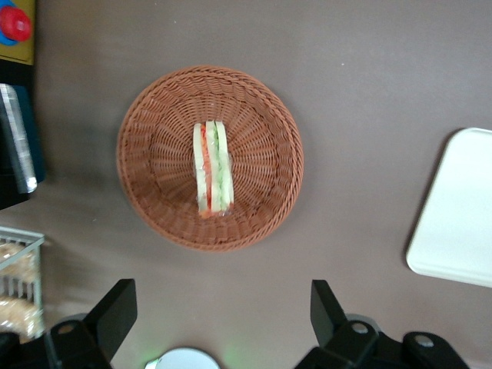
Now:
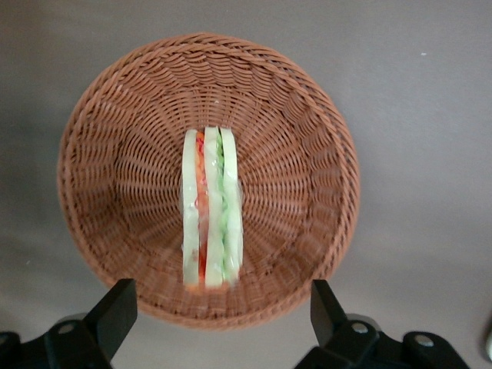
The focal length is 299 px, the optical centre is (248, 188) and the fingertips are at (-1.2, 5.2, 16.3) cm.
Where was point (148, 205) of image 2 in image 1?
[172, 174]
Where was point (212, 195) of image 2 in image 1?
[212, 162]
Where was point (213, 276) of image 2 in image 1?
[215, 206]
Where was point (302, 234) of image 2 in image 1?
[274, 187]
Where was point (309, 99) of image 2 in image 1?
[267, 101]
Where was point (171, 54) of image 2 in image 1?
[182, 79]
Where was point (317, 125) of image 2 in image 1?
[275, 116]
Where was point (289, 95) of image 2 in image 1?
[256, 98]
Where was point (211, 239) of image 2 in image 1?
[213, 186]
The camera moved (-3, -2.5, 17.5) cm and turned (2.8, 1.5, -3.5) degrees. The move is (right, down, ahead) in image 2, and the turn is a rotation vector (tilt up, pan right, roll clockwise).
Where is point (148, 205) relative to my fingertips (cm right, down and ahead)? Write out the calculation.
Match in image 1: (172, 174)
Lens distortion: small
With the camera's turn undone = (172, 174) rotated by (-2.8, -1.5, 3.5) degrees = (164, 184)
Shift in y = 184 - 205 = -21 px
Pixels from centre = 184 - 188 = -4 px
Depth = (focal length * move down - pixels from centre * move ahead) / shift = (299 * (-2.5) - (-4) * 17.5) / (-21) = (-747.5 - (-70)) / (-21) = -677.5 / (-21) = 32.3 cm
Right of the camera = (x - centre x) * depth / focal length = (148 - 248) * 32.3 / 299 = -10.8 cm
Down from the camera = (y - centre y) * depth / focal length = (205 - 188) * 32.3 / 299 = 1.8 cm
Offset = (right, down, depth) - fingertips = (-10.8, 1.8, 32.3) - (-1.2, 5.2, 16.3) = (-9.6, -3.4, 16.0) cm
Between the fingers? no
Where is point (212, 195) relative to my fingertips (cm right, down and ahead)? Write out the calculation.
Match in image 1: (212, 162)
Lens distortion: small
With the camera's turn undone = (212, 162) rotated by (-2.8, -1.5, 3.5) degrees = (205, 174)
Shift in y = 174 - 195 = -21 px
Pixels from centre = 174 - 188 = -14 px
Depth = (focal length * move down - pixels from centre * move ahead) / shift = (299 * (-2.5) - (-14) * 17.5) / (-21) = (-747.5 - (-245)) / (-21) = -502.5 / (-21) = 23.9 cm
Right of the camera = (x - centre x) * depth / focal length = (212 - 248) * 23.9 / 299 = -2.9 cm
Down from the camera = (y - centre y) * depth / focal length = (195 - 188) * 23.9 / 299 = 0.6 cm
Offset = (right, down, depth) - fingertips = (-2.9, 0.6, 23.9) - (-1.2, 5.2, 16.3) = (-1.7, -4.6, 7.6) cm
Between the fingers? no
